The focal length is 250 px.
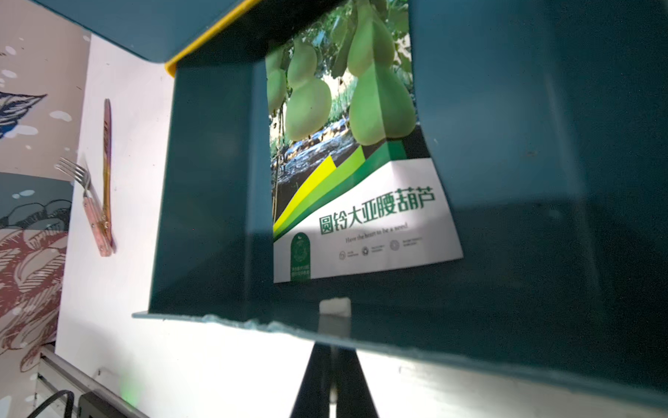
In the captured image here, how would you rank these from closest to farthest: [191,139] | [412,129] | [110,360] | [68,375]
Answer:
[412,129], [191,139], [110,360], [68,375]

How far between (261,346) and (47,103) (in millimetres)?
603

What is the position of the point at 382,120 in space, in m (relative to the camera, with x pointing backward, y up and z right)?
(-0.113, 0.037, 0.022)

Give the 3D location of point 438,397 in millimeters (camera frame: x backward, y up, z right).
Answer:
(-124, -87, 52)

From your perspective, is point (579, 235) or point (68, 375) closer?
point (579, 235)

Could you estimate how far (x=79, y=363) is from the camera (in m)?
0.355

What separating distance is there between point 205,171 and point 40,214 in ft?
1.805

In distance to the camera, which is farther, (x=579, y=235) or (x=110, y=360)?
(x=110, y=360)

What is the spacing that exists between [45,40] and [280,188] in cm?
63.1

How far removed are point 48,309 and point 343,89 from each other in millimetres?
662

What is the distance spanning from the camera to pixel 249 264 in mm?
157

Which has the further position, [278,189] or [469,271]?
[278,189]

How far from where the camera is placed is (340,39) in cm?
13.7

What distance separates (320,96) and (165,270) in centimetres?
11.9

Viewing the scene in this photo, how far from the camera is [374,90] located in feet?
0.386

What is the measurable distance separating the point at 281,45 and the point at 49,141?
0.571m

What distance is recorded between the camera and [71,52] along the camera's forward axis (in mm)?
471

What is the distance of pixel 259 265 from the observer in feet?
0.504

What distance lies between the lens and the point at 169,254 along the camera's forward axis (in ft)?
0.418

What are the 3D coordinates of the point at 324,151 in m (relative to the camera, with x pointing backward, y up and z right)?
(-0.135, 0.029, -0.005)

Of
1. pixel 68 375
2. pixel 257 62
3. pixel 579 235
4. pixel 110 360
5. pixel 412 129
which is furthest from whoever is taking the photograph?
pixel 68 375

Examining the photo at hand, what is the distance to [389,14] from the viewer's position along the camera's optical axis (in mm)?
125

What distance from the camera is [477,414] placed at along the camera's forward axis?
115mm
